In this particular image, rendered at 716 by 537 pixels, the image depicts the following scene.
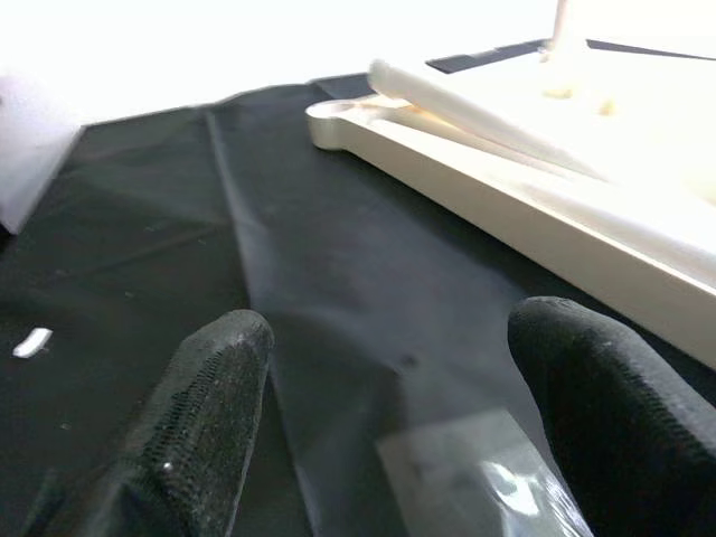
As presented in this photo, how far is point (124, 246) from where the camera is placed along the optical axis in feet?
1.176

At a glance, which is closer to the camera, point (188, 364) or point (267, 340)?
point (188, 364)

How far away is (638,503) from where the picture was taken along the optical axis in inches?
2.47

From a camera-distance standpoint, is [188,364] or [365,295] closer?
[188,364]

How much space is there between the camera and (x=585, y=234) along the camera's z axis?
246 millimetres

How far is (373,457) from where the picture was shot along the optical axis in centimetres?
18.2

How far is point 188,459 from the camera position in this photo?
0.199 feet

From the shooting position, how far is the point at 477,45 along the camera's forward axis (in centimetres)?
80.6

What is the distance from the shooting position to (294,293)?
27.9 cm

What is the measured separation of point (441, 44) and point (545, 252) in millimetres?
642

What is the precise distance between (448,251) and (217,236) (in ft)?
0.576

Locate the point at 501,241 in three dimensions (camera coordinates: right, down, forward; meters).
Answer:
(0.093, -0.018, 0.299)

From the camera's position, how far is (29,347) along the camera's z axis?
0.897 ft

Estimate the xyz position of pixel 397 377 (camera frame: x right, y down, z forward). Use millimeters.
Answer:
(18, 52, 214)

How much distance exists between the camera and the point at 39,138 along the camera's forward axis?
63.1 centimetres

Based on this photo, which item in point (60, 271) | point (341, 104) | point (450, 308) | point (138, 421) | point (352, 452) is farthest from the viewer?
point (341, 104)

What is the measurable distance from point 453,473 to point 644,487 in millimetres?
119

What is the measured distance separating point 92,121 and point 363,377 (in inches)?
27.30

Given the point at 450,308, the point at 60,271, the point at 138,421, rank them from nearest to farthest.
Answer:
the point at 138,421 → the point at 450,308 → the point at 60,271

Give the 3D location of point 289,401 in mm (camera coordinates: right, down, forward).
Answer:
(-33, 62, 212)

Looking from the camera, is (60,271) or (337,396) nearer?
(337,396)

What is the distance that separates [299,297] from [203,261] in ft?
0.300

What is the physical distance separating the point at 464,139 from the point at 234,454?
0.372 m
